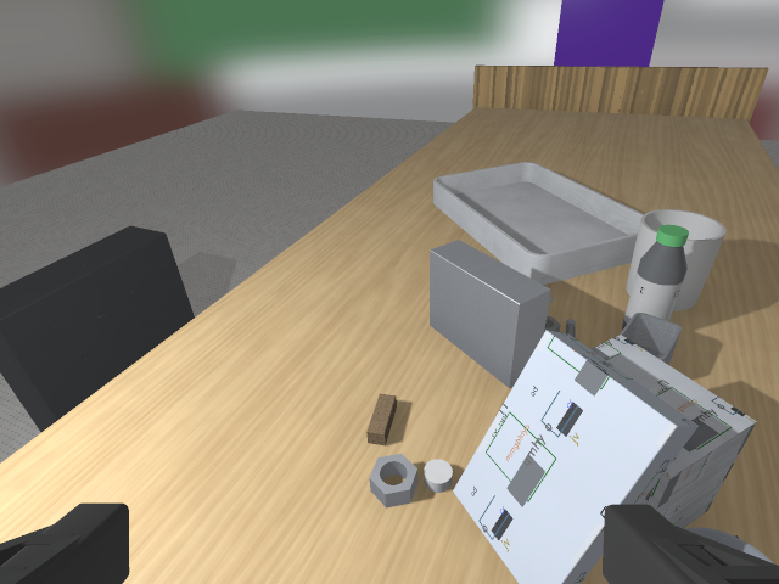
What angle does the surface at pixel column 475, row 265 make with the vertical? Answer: about 90 degrees
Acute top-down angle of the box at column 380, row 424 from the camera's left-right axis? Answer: about 77 degrees
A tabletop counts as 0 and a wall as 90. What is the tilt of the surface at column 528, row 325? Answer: about 90 degrees
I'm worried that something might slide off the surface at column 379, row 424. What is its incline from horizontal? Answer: about 1 degree
